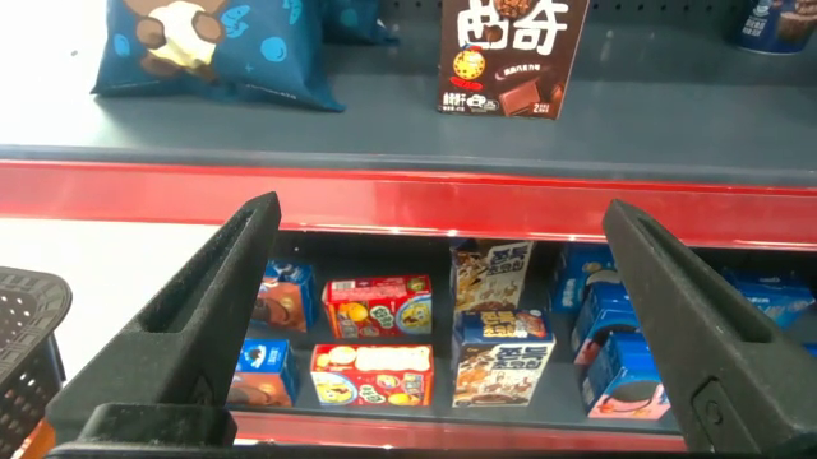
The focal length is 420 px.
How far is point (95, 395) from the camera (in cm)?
6.4
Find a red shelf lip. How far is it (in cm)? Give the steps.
Position in the image: (352, 202)
Edge pixels: (407, 234), (409, 172)
Span in the image = √((409 − 407)² + (234 − 172)²) = 62 px
Real span ≈ 4.2 cm
Depth = focal length × real span ÷ span in the image = 420 × 4.2 ÷ 62 = 28.5 cm
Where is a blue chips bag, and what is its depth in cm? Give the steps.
Position in the image: (231, 50)
Edge pixels: (107, 40), (321, 55)
Span in the image = √((321 − 107)² + (55 − 40)²) = 215 px
Real span ≈ 15.6 cm
Depth = focal length × real span ÷ span in the image = 420 × 15.6 ÷ 215 = 30.5 cm
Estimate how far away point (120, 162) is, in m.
0.292
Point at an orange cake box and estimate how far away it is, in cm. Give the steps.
Position in the image: (375, 375)
Edge pixels: (312, 375), (433, 375)
Span in the image = 433 − 312 = 121 px
Real span ≈ 15.3 cm
Depth = focal length × real span ÷ span in the image = 420 × 15.3 ÷ 121 = 53.1 cm
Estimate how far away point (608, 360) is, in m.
0.527
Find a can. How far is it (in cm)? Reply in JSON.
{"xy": [775, 31], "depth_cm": 39.4}
